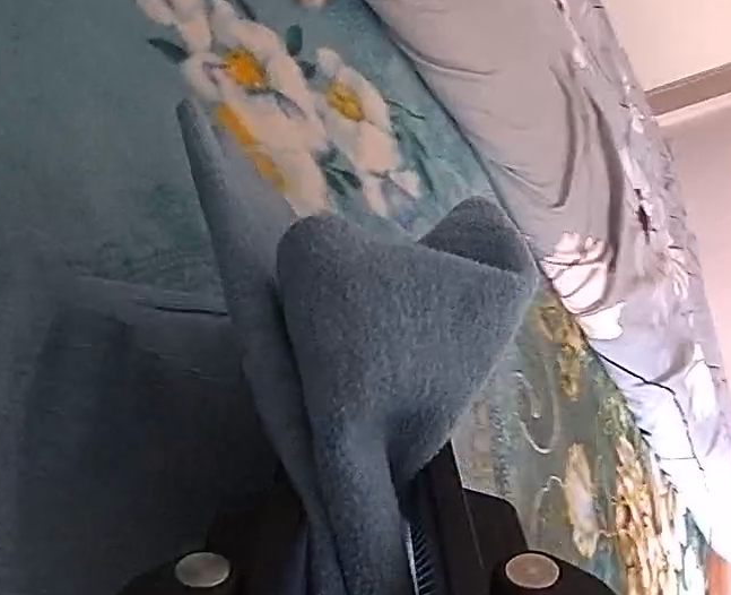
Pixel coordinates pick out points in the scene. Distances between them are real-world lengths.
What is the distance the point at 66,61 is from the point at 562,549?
1.327 ft

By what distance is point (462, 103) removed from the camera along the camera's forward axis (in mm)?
427

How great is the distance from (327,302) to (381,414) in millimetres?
19

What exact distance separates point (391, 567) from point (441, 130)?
1.200ft

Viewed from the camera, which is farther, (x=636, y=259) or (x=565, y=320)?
(x=636, y=259)

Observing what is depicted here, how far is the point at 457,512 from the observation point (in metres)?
0.095

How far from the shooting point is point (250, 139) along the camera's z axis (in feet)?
0.881

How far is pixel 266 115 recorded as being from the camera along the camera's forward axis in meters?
0.280

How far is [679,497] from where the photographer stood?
82.0cm

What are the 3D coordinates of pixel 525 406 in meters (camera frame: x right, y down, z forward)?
(0.103, 0.071, 0.435)

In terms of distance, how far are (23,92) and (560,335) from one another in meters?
0.442

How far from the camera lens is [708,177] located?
2987 millimetres

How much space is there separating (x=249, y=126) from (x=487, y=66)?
0.215 m

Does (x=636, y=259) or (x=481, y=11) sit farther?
(x=636, y=259)

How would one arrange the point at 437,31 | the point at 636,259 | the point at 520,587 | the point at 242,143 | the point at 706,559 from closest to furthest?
the point at 520,587 < the point at 242,143 < the point at 437,31 < the point at 636,259 < the point at 706,559

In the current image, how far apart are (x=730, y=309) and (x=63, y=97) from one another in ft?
9.534

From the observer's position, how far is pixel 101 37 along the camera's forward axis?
210mm

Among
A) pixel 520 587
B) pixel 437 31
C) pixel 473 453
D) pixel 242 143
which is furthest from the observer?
pixel 437 31

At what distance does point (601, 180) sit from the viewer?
0.601m

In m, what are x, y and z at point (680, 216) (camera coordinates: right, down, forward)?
(0.607, -0.148, 1.233)

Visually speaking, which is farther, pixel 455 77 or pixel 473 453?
pixel 455 77

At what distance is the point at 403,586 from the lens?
9.1 centimetres

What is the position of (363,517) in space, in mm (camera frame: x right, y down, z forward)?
(0, 30, 93)
